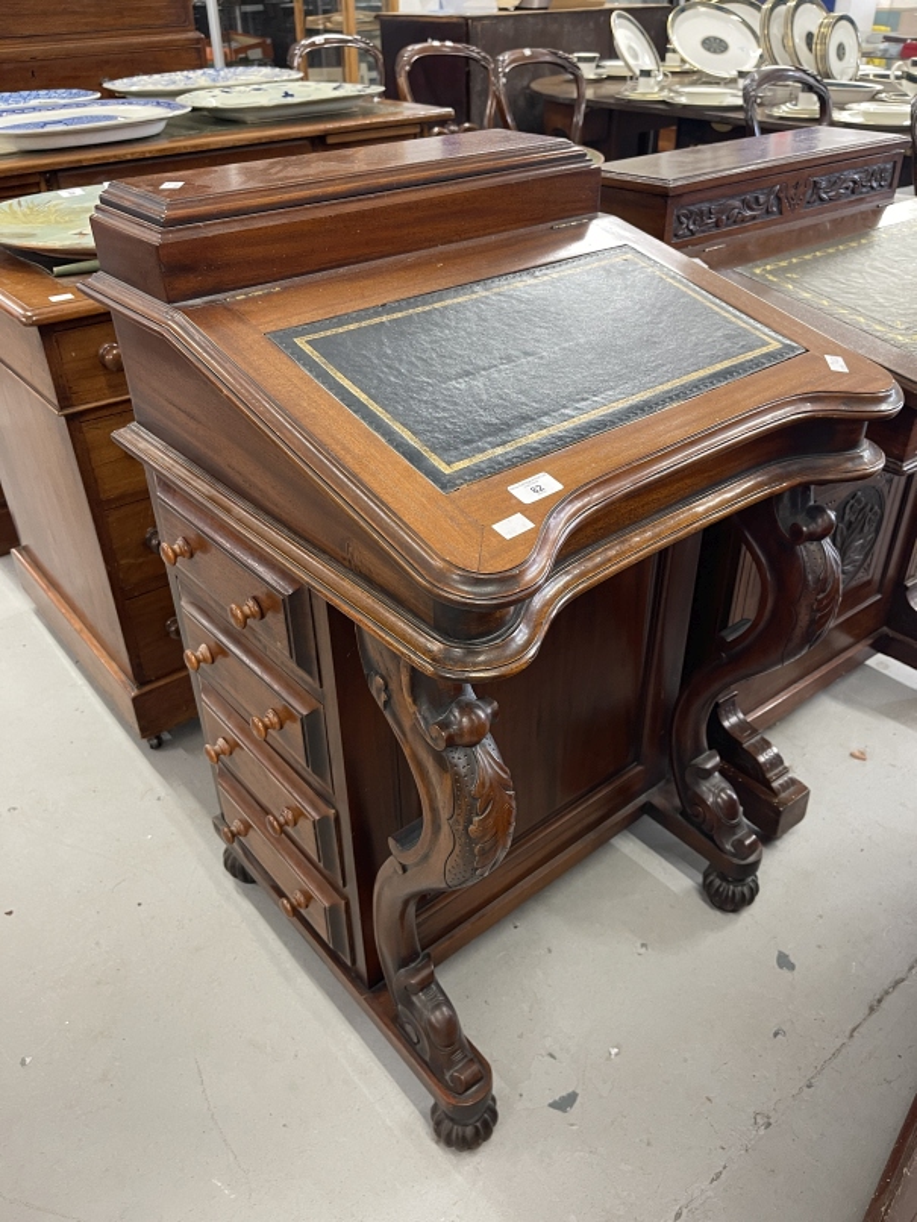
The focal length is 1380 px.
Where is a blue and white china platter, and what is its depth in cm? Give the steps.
Location: (281, 100)
Edge pixels: (179, 100), (381, 93)
Size in the image = sqrt((381 - 179)^2 + (100 - 93)^2) = 202 px
Real size ≈ 42.0 cm
Depth = focal length * real size / size in the image = 1380 * 42.0 / 202 = 286.9 cm
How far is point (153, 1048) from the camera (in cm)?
186.6
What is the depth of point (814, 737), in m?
2.437
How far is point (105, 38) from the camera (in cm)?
337.2
